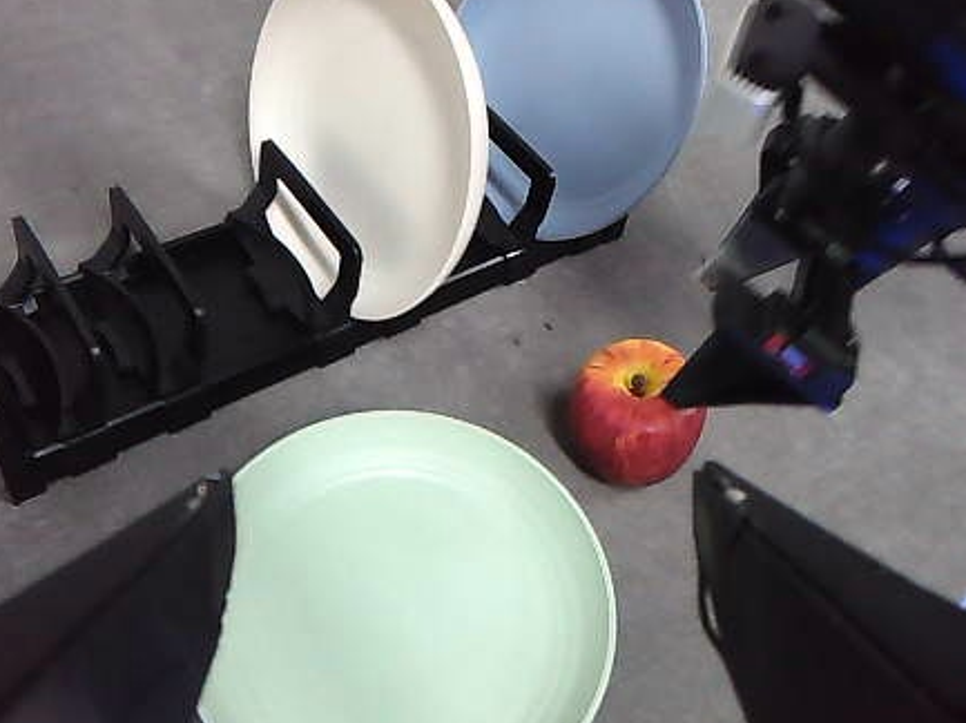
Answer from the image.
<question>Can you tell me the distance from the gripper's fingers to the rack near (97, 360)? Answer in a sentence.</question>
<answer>The fingertips are 38.8 centimeters from the rack.</answer>
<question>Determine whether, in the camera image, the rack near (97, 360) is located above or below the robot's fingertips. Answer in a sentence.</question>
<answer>The rack near (97, 360) appears above the robot's fingertips in the camera image.</answer>
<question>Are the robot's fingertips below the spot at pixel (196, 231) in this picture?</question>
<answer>Yep.</answer>
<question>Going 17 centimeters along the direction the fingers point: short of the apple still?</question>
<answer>Yep.</answer>
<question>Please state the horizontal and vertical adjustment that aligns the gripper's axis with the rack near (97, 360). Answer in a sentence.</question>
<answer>Go 17.5 centimeters to the left and 12.5 centimeters down.</answer>
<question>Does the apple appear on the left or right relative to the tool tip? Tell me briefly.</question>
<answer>Going by the photo, right.</answer>
